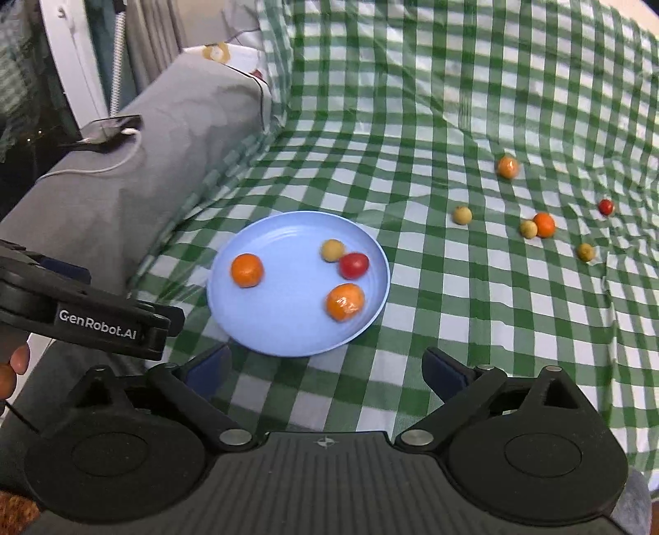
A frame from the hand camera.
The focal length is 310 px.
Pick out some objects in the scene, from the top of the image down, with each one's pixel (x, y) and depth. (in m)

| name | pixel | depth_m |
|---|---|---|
| gray sofa | [198, 110] | 0.405 |
| black smartphone | [102, 135] | 0.298 |
| orange fruit | [508, 167] | 0.447 |
| small yellow fruit | [461, 215] | 0.394 |
| orange fruit | [545, 224] | 0.365 |
| small yellow fruit | [528, 229] | 0.370 |
| small yellow fruit | [332, 250] | 0.352 |
| small yellow fruit | [585, 252] | 0.341 |
| red ball | [351, 266] | 0.331 |
| orange fruit | [247, 270] | 0.329 |
| orange fruit | [345, 300] | 0.301 |
| light blue plate | [285, 315] | 0.320 |

